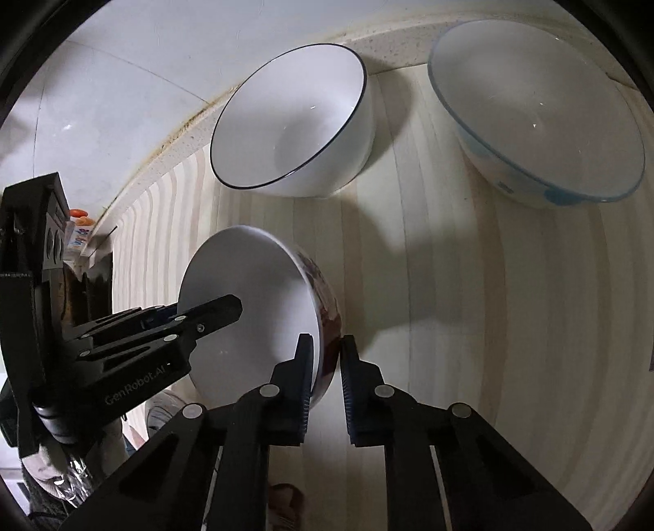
With pixel x=263, y=422 as zero, what's the depth of pixel x=416, y=302 in cm? Round it. Reply in plain English.
The gap is 7 centimeters.
With pixel x=491, y=407 as zero, what's the depth of pixel x=240, y=382 in cm? Round it. Reply in plain English.
The gap is 5 centimeters.
With pixel x=273, y=415 as zero, what's the depth of pixel x=496, y=234 in cm? Round it. Reply in plain English.
The gap is 4 centimeters.
